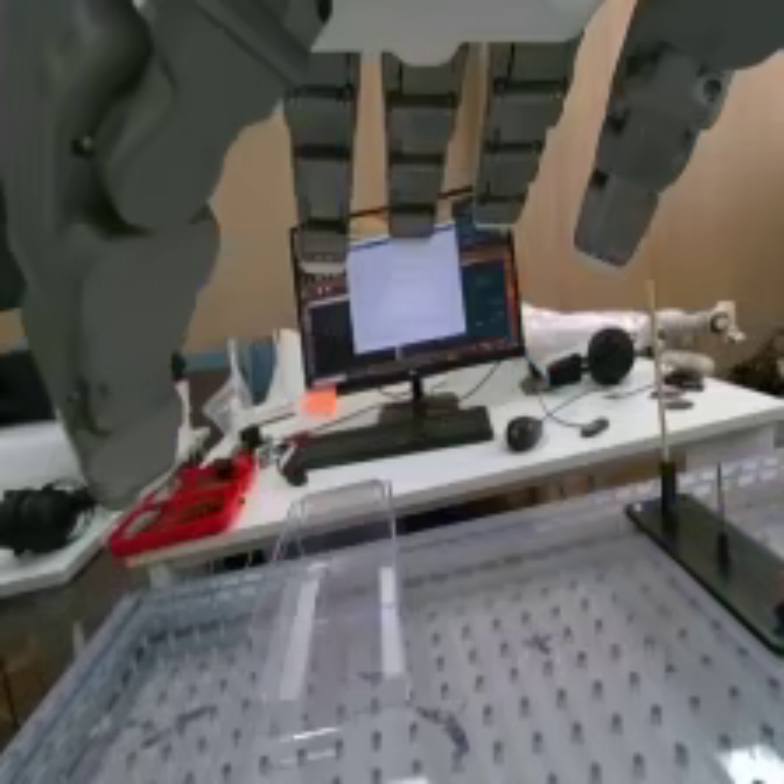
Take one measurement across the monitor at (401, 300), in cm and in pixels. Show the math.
Physical span: about 51.4 cm
Edge pixels: (304, 323), (515, 275)
Apparent span = sqrt((515 - 304)^2 + (323 - 275)^2) = 216 px
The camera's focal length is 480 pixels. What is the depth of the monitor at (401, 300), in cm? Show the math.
Depth = focal length * physical span / apparent span = 480 * 51.4 / 216 = 114.2 cm
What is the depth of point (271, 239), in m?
2.698
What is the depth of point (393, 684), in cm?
34.2
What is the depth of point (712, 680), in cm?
30.0
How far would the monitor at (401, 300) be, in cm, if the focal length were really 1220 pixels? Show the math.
Depth = focal length * physical span / apparent span = 1220 * 51.4 / 216 = 290.3 cm
